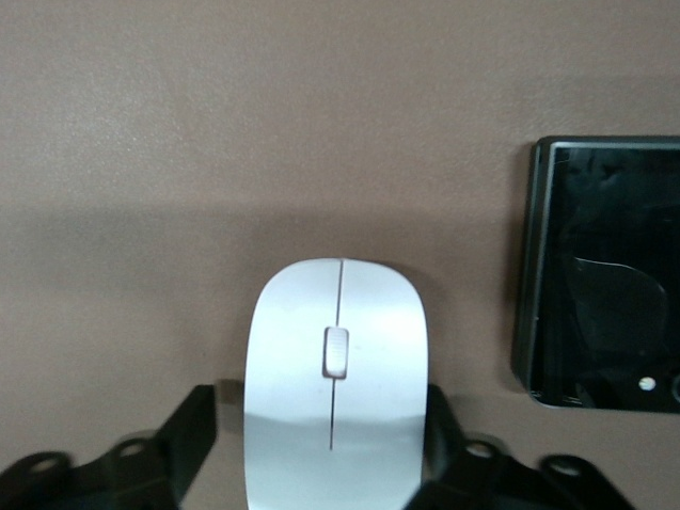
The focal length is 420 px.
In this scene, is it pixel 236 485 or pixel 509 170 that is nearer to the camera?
pixel 509 170

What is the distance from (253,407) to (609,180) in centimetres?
12.3

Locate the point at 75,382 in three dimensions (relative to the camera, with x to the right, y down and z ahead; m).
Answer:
(-0.100, 0.048, 0.155)

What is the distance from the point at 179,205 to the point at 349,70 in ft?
0.234

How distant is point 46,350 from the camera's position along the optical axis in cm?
15.4

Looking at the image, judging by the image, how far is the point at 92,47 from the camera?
0.136 m

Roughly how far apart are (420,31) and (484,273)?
78 mm

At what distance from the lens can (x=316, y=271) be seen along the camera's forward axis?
0.413 ft

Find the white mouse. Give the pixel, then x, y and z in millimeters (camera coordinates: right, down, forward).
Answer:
(335, 372), at (-1, 35, 121)

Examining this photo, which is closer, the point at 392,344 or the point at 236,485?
the point at 392,344

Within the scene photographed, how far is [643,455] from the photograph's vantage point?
0.453ft

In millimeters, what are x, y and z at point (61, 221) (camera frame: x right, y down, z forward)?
(-98, -12, 146)

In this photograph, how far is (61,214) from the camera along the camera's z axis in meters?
0.145

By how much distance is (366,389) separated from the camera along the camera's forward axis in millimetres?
121

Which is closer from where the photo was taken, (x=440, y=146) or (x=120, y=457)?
(x=120, y=457)

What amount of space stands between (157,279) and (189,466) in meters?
0.063

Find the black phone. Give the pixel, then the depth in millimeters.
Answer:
(607, 276), 119 millimeters

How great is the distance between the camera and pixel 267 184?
0.137 metres

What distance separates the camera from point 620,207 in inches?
4.55
